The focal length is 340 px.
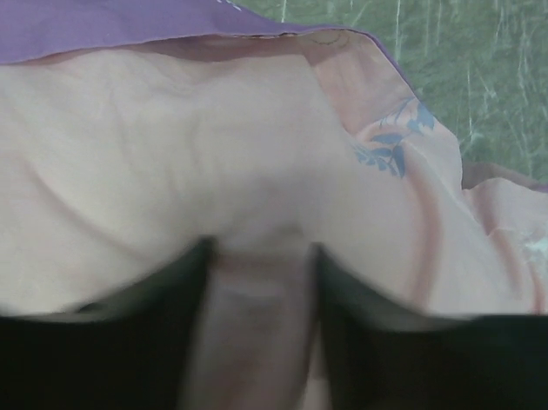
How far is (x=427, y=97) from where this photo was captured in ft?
1.375

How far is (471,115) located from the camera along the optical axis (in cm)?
43.9

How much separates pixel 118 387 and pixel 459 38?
1.742ft

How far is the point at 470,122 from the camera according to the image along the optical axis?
1.436 ft

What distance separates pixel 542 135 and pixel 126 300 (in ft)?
1.924

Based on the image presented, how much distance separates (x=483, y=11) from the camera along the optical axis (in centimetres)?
45.9

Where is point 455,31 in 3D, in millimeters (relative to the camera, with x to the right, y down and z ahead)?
(237, -227, 442)

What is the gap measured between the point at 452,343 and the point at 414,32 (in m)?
0.475

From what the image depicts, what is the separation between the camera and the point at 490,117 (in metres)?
0.449

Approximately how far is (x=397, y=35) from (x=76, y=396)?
0.468 metres

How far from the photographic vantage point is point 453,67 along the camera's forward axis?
17.17 inches

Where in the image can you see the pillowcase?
(170, 170)

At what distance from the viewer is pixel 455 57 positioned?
0.438m

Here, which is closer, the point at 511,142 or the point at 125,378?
the point at 125,378

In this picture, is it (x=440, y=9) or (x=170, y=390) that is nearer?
(x=170, y=390)

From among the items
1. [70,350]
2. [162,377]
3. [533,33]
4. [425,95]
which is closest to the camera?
[70,350]

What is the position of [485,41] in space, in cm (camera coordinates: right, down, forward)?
(28.6, -22.2, 45.7)

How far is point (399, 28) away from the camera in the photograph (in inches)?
16.30
